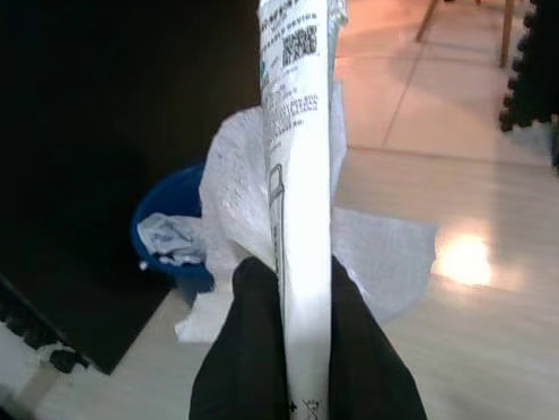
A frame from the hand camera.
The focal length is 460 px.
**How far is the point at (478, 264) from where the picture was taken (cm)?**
Depth: 95.5 cm.

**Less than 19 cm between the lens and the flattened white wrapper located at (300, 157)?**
Yep.

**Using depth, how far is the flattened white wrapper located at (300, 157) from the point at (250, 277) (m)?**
About 0.024 m apart.

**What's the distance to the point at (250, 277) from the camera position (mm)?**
The depth is 87 mm.

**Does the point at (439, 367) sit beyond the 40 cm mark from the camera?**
Yep.

